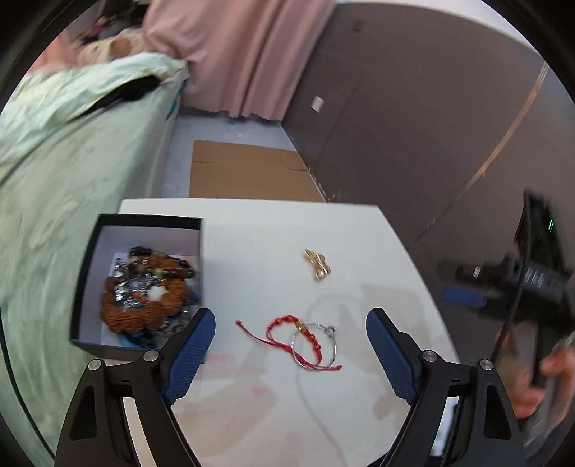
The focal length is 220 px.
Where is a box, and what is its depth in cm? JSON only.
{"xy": [172, 235], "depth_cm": 18.4}
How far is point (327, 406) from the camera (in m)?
0.17
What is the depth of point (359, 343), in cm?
22.6
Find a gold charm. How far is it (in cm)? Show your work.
Position in the image: (322, 269)
Endpoints: (313, 251), (324, 277)
Apparent size = √((324 − 313)² + (277 − 251)²) = 28 px
Real size ≈ 3.6 cm
Depth = focal length × real size ÷ apparent size = 220 × 3.6 ÷ 28 = 28.3 cm
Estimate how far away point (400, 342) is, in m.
0.08
